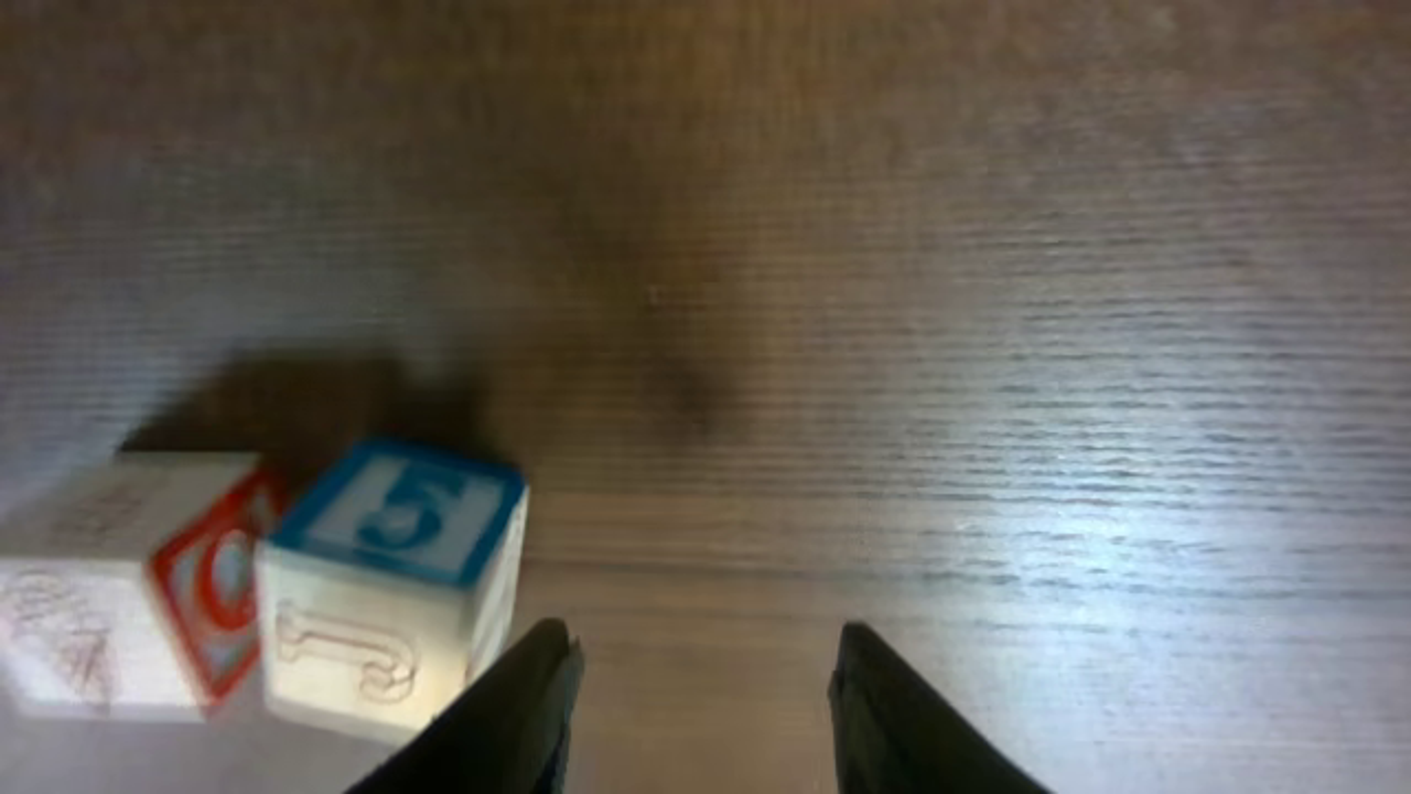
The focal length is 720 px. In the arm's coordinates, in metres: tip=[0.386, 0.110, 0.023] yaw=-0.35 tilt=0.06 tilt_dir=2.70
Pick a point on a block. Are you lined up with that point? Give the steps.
Block: at (389, 559)
Where the gripper would land: (710, 522)
Error right in the picture ≈ -0.044 m
Error up in the picture ≈ 0.009 m, ignoring height (the point only appears below the landing spot because of the viewpoint)
Picture right, in the arm's axes = (cos(yaw), sin(yaw)) = (cos(-0.35), sin(-0.35)) = (0.939, -0.343)
Picture up, in the arm's axes = (-sin(yaw), cos(yaw)) = (0.343, 0.939)
Move = error right × picture right + error up × picture up = -0.044 × (0.939, -0.343) + 0.009 × (0.343, 0.939) = (-0.038, 0.024) m
New position = tip + move = (0.386, 0.110) + (-0.038, 0.024) = (0.348, 0.134) m
Distance to move = √((-0.038)² + 0.024²) = 0.045 m
Lined up (within 0.02 m)? 0.045 ≥ 0.02, so no
